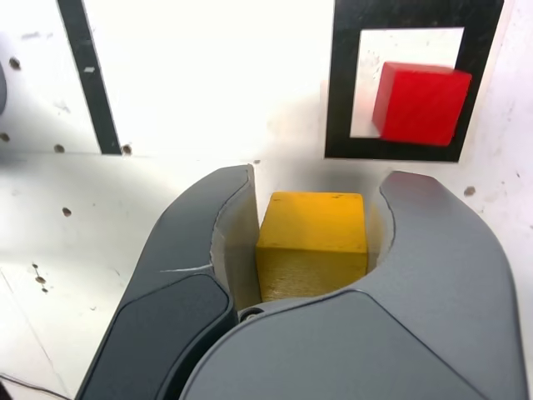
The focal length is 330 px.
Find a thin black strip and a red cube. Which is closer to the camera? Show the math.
Thin black strip: at (102, 110), depth: about 25.9 cm
Red cube: at (420, 97), depth: about 18.3 cm
Compare the depths: 18.3 < 25.9
Closer to the camera: red cube
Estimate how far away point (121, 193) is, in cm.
29.6
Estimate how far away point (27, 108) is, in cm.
26.8
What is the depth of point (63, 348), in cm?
43.5
